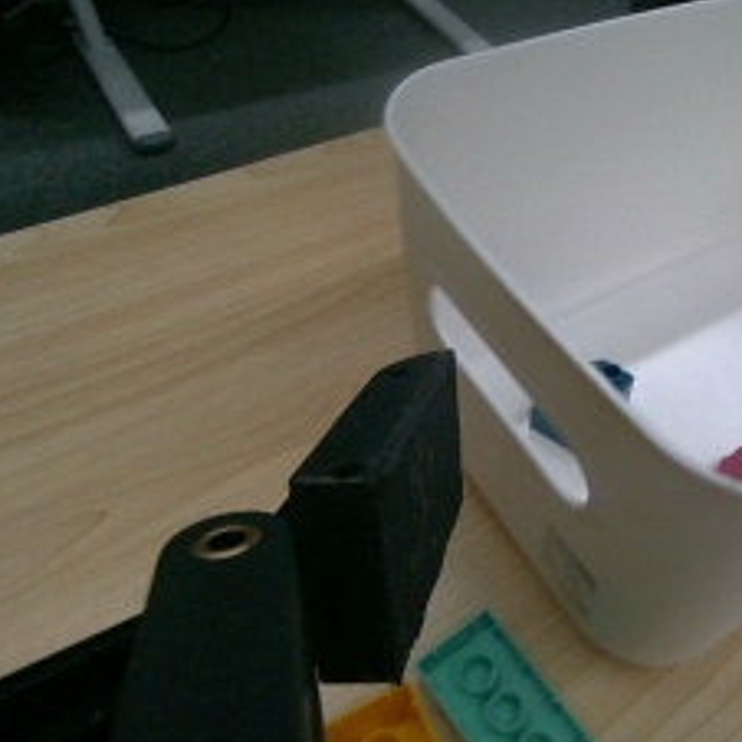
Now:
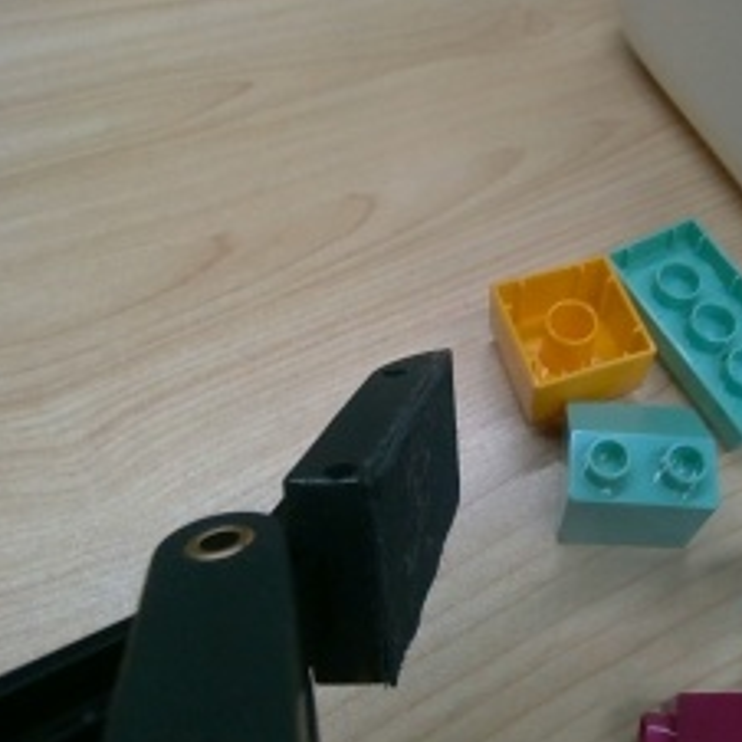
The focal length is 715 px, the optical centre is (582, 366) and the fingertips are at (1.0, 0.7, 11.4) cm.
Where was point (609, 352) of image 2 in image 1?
out of view
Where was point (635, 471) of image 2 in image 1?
out of view
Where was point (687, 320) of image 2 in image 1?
[483, 711]
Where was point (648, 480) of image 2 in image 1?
out of view
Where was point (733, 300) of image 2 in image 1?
[520, 684]
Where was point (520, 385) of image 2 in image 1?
out of view
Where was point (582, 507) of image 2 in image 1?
out of view
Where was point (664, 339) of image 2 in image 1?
out of view
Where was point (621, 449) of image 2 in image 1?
out of view
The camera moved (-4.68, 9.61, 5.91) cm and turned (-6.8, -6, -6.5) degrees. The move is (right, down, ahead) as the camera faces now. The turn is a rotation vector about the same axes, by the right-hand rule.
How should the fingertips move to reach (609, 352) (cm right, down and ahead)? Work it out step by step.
Same point in image 1: out of view, so can't triangulate
Depth by eye ~ 18.2 cm
Right of the camera = (x - centre x) * depth / focal length = (609 - 582) * 18.2 / 715 = 0.7 cm
Down from the camera = (y - centre y) * depth / focal length = (352 - 366) * 18.2 / 715 = -0.4 cm
Offset = (right, down, depth) - fingertips = (0.7, -0.4, 18.2) - (1.0, 0.7, 11.4) = (-0.3, -1.1, 6.8) cm
Between the fingers? no
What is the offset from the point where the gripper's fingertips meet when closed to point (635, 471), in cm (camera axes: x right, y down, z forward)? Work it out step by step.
Same point in image 1: out of view, so can't triangulate
Depth by eye ~ 14.9 cm
Right of the camera = (x - centre x) * depth / focal length = (635 - 582) * 14.9 / 715 = 1.1 cm
Down from the camera = (y - centre y) * depth / focal length = (471 - 366) * 14.9 / 715 = 2.2 cm
Offset = (right, down, depth) - fingertips = (1.1, 2.2, 14.9) - (1.0, 0.7, 11.4) = (0.1, 1.5, 3.5) cm
Between the fingers? no
